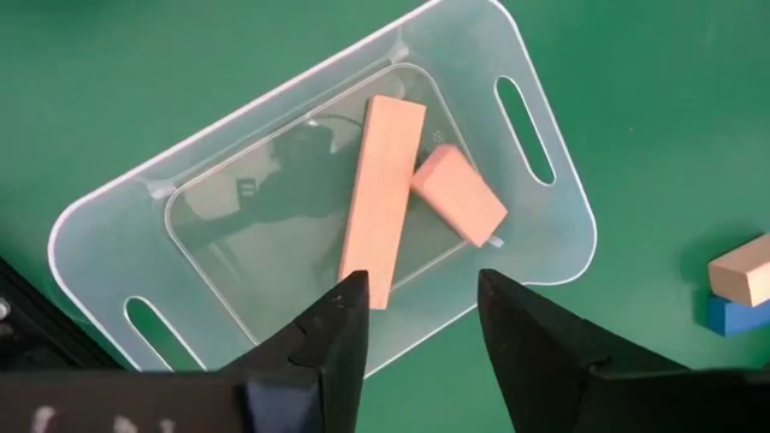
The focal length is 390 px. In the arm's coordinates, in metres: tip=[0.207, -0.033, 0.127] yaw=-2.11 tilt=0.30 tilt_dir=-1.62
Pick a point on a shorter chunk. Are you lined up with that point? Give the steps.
Shorter chunk: at (458, 191)
Going straight down, the gripper lands at: (354, 214)
Gap right in the image ≈ 0.060 m
Gap up in the image ≈ 0.011 m
Image right, in the arm's axes = (cos(yaw), sin(yaw)) = (cos(-2.11), sin(-2.11)) = (-0.513, -0.858)
Image up, in the arm's axes = (-sin(yaw), cos(yaw)) = (0.858, -0.513)
Move = gap right × image right + gap up × image up = 0.060 × (-0.513, -0.858) + 0.011 × (0.858, -0.513) = (-0.021, -0.057) m
Target = tip + move = (0.207, -0.033) + (-0.021, -0.057) = (0.186, -0.090) m
Distance to move = √((-0.021)² + (-0.057)²) = 0.061 m
Lined up (within 0.02 m)? 0.061 ≥ 0.02, so no
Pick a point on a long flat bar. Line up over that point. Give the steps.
Long flat bar: at (384, 197)
Going straight down, the gripper lands at: (354, 214)
Gap right in the image ≈ 0.015 m
Gap up in the image ≈ 0.009 m
Image right, in the arm's axes = (cos(yaw), sin(yaw)) = (cos(-2.11), sin(-2.11)) = (-0.513, -0.858)
Image up, in the arm's axes = (-sin(yaw), cos(yaw)) = (0.858, -0.513)
Move = gap right × image right + gap up × image up = 0.015 × (-0.513, -0.858) + 0.009 × (0.858, -0.513) = (0.000, -0.017) m
Target = tip + move = (0.207, -0.033) + (0.000, -0.017) = (0.207, -0.050) m
Distance to move = √(0.000² + (-0.017)²) = 0.017 m
Lined up before the move (within 0.02 m)? 0.017 < 0.02, so yes
